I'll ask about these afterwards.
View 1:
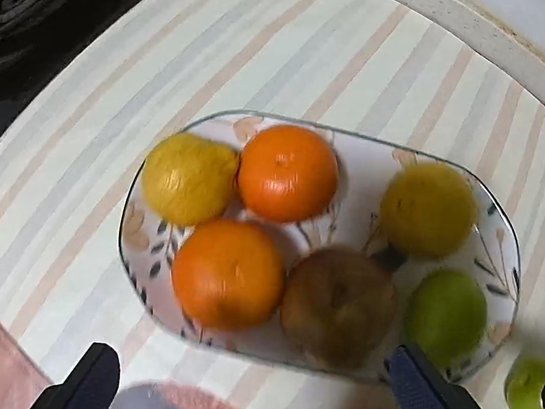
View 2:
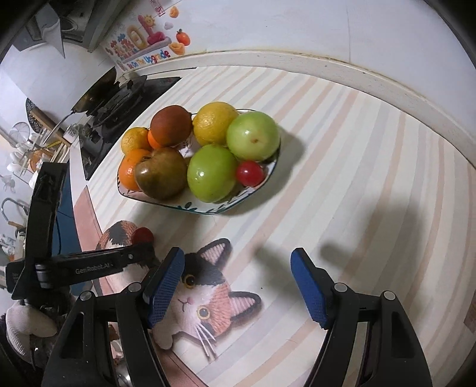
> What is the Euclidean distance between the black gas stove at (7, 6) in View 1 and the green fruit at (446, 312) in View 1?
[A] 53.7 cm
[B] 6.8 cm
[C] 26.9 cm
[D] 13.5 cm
A
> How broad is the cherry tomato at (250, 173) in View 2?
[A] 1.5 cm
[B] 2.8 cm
B
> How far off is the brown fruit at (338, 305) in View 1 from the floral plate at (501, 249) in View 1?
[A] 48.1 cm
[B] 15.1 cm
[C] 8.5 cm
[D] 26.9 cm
B
